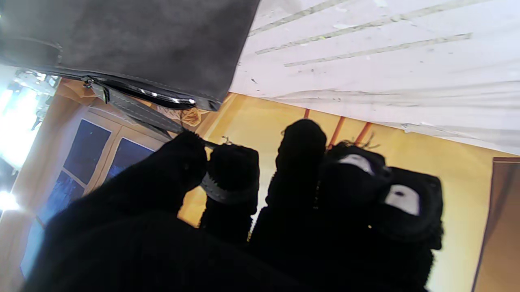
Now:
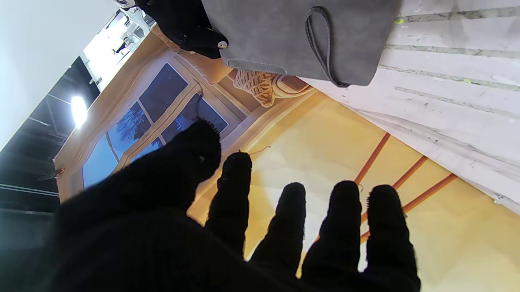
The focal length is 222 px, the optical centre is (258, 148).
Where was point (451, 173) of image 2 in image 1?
[366, 122]
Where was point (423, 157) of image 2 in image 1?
[341, 118]
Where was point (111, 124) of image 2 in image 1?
[40, 205]
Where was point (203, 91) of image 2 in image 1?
[129, 134]
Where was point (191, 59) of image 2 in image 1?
[108, 107]
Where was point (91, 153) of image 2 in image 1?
[26, 245]
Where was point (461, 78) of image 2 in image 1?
[316, 36]
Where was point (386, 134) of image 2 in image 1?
[306, 110]
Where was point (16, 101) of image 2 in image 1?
out of view
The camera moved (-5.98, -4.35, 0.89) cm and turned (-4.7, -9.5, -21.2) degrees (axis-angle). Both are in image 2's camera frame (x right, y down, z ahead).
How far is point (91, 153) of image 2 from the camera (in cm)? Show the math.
Match in image 1: (26, 245)
Lens distortion: too large to triangulate
Depth ≈ 101.4 cm
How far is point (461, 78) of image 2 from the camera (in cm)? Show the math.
Match in image 1: (316, 36)
Lens distortion: small
With the camera's turn undone = (316, 36) rotated by (4.7, 9.5, 21.2) degrees = (406, 43)
Shift in x = 406 - 461 = -55 px
Pixels from centre = 406 - 258 = 148 px
Depth = (focal length × move right - pixels from centre × move ahead) / shift = (222 × (-5.98) - 148 × 0.89) / (-55) = (-1327.56 - 131.72) / (-55) = -1459.28 / (-55) = 26.5 cm
